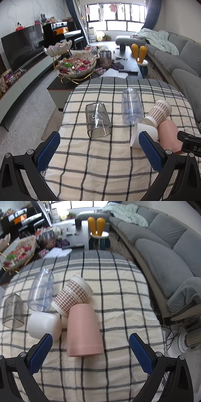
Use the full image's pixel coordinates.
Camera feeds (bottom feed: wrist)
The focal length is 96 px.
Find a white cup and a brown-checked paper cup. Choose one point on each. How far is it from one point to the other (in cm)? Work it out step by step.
White cup: pixel (44, 326), depth: about 17.5 cm
Brown-checked paper cup: pixel (72, 295), depth: about 20.8 cm
Offset in the image plane: about 8.3 cm
Depth offset = 20.8 - 17.5 = 3.3 cm
Straight-line distance = sqrt(offset in the image plane^2 + depth offset^2) = sqrt(8.3^2 + 3.3^2) = 8.9 cm
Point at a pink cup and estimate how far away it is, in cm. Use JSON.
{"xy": [83, 331], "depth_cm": 16.5}
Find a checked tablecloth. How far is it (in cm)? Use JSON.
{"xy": [120, 309], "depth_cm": 25.0}
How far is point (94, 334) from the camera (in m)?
0.168
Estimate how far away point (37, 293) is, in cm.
21.7
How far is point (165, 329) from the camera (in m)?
0.647
